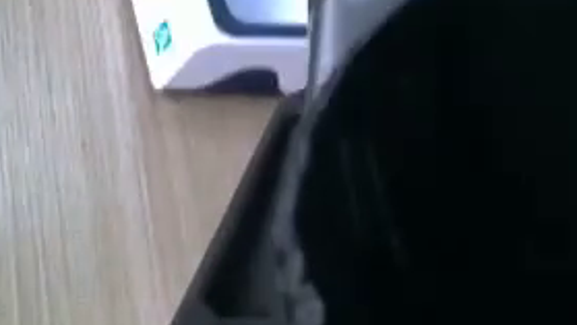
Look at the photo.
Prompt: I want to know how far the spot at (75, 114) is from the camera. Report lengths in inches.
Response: 14.0

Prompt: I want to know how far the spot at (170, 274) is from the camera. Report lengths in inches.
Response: 13.6

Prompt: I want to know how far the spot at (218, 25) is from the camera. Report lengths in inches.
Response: 14.3

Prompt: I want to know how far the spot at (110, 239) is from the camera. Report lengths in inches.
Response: 13.2

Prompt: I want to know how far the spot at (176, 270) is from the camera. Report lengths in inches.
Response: 13.7

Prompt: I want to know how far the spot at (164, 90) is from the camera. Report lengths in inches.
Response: 15.4

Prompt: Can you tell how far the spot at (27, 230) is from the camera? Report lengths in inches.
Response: 12.5

